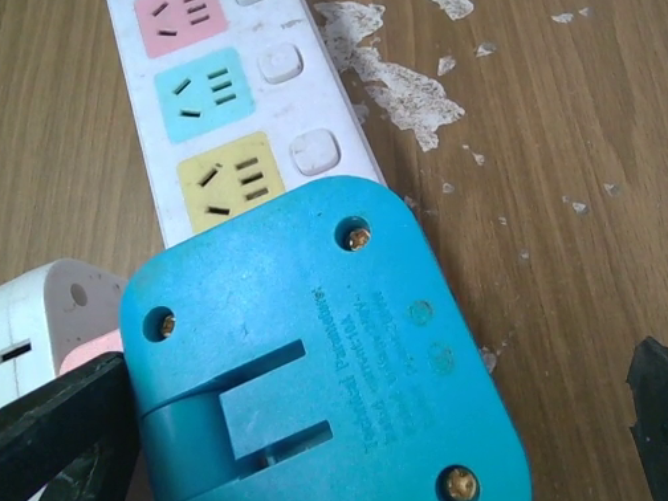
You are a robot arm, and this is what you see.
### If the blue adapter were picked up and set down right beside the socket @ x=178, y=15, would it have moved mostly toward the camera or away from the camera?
away from the camera

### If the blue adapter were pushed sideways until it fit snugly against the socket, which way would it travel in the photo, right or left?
left

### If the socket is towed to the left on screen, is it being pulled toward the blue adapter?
no

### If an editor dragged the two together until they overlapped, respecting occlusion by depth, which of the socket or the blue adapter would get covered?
the socket

